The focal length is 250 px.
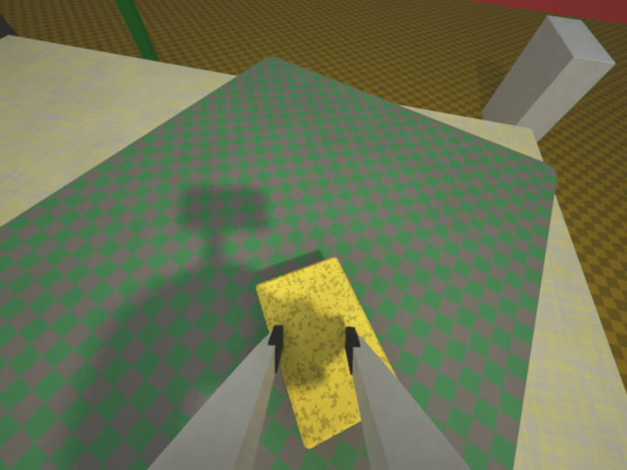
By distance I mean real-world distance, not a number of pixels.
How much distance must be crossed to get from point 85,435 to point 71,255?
0.440 ft

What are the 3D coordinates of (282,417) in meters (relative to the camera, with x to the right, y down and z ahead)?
(-0.020, 0.117, 0.159)

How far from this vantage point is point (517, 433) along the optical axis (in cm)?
16.1

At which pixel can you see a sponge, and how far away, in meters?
(318, 345), 0.151 meters

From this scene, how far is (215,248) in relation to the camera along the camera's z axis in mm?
216

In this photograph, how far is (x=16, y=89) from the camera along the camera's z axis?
313 mm

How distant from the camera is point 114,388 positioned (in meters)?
0.162

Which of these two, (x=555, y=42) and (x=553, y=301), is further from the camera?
(x=555, y=42)

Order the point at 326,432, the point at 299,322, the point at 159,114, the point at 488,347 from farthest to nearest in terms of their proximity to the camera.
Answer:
the point at 159,114, the point at 488,347, the point at 299,322, the point at 326,432

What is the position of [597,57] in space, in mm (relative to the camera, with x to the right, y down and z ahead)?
(1351, -842, 1180)

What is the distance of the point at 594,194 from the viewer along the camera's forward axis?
1.557 metres

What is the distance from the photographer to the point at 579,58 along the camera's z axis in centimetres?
117.7

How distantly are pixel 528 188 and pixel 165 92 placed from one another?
45.3 cm

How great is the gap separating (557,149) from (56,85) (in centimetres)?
255.4

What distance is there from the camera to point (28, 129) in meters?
0.278

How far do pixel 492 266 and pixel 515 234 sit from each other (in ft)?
0.162

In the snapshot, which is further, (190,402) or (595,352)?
(595,352)

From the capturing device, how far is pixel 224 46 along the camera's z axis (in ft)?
7.393
